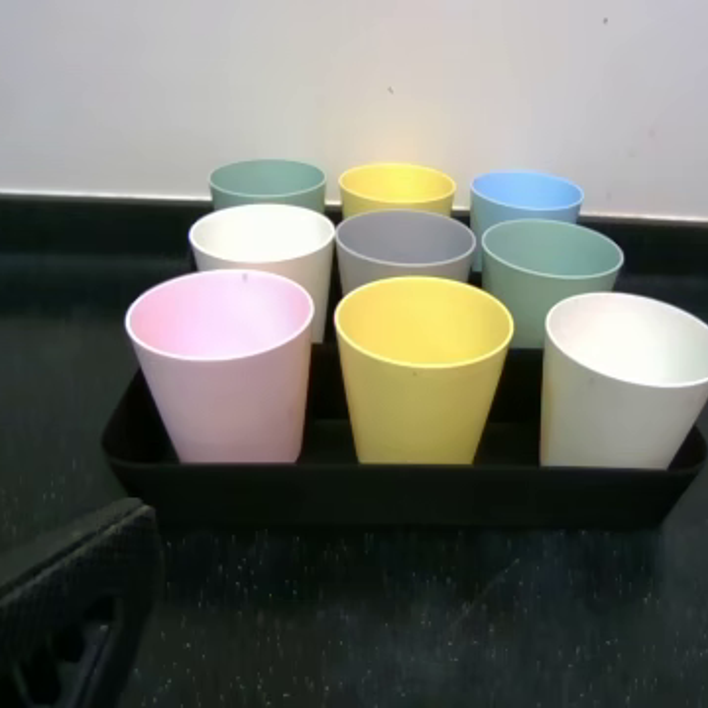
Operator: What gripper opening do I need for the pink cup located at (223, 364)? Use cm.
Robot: 6.6
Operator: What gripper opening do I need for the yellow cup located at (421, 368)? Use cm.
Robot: 6.6
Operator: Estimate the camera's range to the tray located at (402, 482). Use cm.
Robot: 26.7
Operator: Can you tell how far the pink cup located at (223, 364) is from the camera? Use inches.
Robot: 9.3
